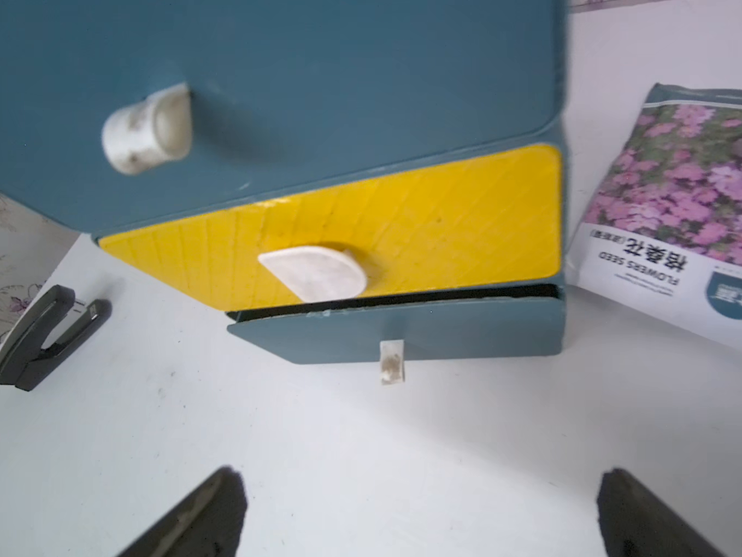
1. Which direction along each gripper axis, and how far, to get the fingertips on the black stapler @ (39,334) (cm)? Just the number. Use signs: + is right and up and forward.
-35.3, -11.1, 22.3
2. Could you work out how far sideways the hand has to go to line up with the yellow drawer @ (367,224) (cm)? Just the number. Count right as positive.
-1.6
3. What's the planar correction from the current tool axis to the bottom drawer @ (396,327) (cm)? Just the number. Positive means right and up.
-0.9, -2.0
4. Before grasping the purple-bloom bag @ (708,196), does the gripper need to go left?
no
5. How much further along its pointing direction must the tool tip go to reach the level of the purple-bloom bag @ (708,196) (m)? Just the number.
0.156
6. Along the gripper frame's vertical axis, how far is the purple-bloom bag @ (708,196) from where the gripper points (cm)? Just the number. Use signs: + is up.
3.1
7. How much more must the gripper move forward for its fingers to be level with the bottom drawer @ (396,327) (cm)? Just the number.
10.0
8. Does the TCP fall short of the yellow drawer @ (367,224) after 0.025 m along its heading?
yes
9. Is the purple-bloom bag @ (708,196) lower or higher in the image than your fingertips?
higher
